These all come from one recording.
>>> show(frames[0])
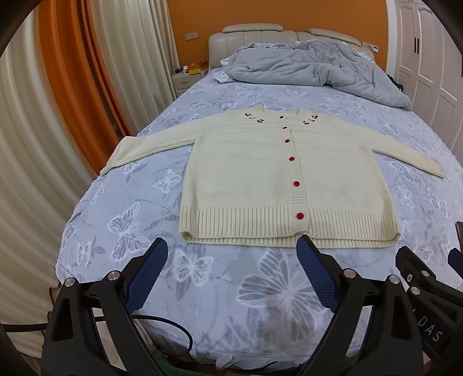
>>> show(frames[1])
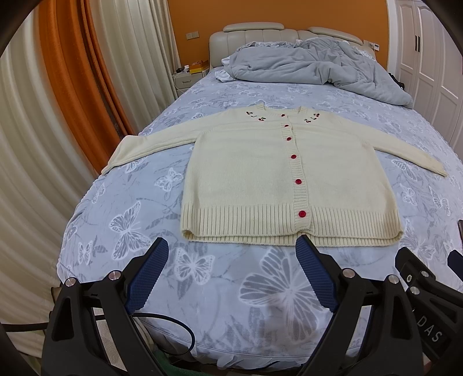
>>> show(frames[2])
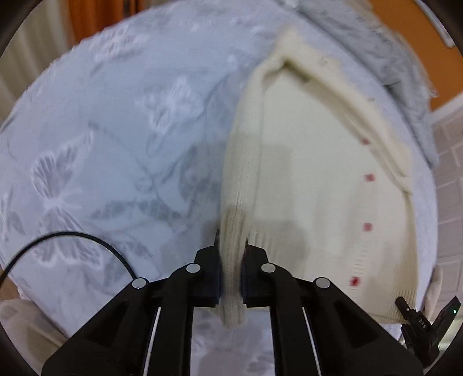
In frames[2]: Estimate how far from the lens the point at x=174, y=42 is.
The depth is 192 millimeters.
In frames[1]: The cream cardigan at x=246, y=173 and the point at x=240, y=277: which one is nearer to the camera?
The point at x=240, y=277, by the look of it.
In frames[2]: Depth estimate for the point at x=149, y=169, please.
I'd say 144 millimeters.
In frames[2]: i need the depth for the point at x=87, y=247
Looks like 110 millimeters.
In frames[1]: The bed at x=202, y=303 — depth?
The camera is 223 millimeters from the bed at x=202, y=303.
